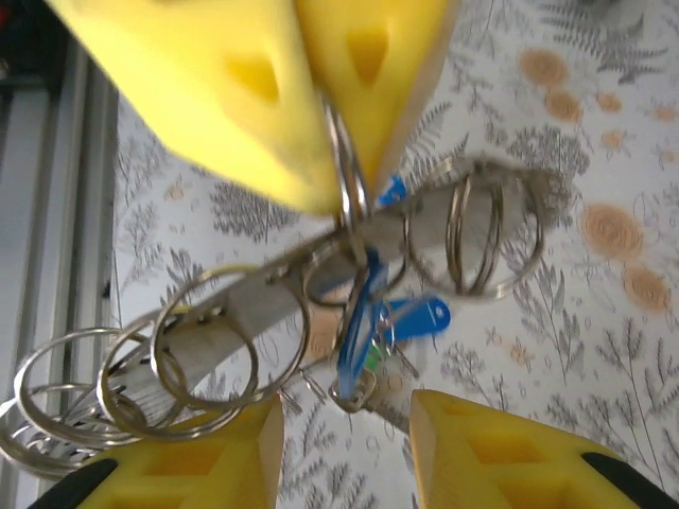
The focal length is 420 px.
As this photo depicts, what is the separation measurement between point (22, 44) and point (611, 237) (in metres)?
0.419

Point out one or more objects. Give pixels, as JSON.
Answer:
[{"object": "keyring", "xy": [228, 332]}]

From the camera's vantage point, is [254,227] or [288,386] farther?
[254,227]

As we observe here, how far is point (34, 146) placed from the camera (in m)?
0.263

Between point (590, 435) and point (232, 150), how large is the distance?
0.245 m

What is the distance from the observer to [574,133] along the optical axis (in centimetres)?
30.1

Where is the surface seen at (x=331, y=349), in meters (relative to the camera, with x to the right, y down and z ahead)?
(-0.006, 0.051, 0.222)

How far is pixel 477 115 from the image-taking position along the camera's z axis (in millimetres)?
301

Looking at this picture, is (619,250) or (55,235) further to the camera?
(619,250)

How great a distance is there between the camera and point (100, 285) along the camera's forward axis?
0.237m

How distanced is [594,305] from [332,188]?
25.4 centimetres

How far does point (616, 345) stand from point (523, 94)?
191 mm

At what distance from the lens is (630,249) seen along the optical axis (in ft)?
0.866

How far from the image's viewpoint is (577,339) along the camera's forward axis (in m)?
0.237

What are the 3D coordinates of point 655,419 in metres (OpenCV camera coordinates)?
(0.169, 0.089, 0.221)

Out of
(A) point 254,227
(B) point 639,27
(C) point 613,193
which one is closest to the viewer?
(A) point 254,227

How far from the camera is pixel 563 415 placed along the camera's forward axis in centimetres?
21.9

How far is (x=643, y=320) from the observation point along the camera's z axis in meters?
0.244
